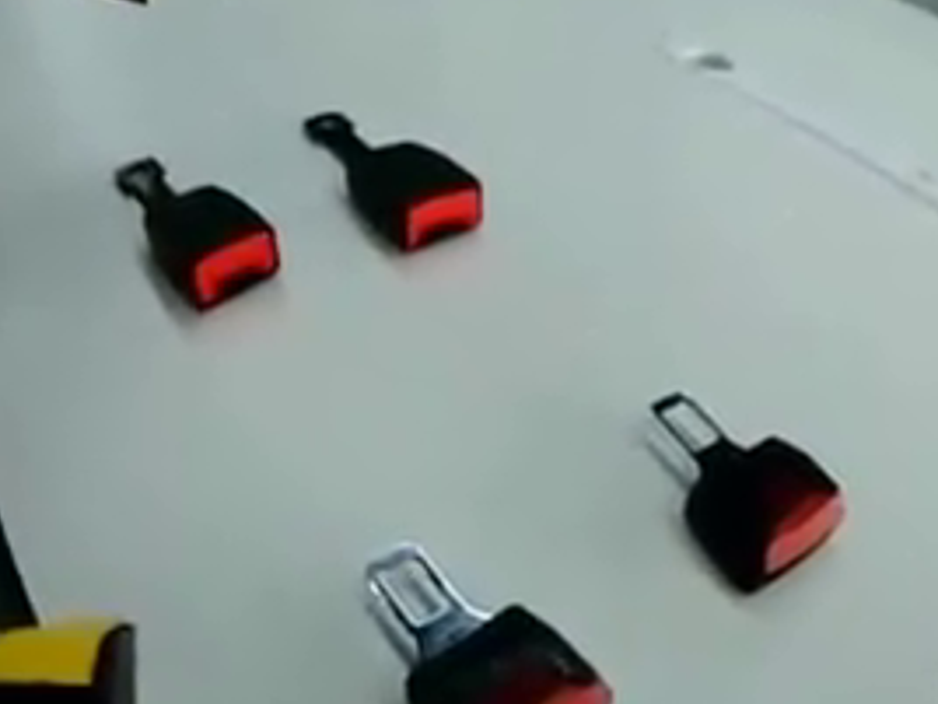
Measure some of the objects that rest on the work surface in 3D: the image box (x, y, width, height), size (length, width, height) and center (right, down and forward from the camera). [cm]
- black seat belt buckle: [651, 392, 193, 200]; [9.0, 4.6, 3.0]; [9.7, 4.7, 26.6] cm

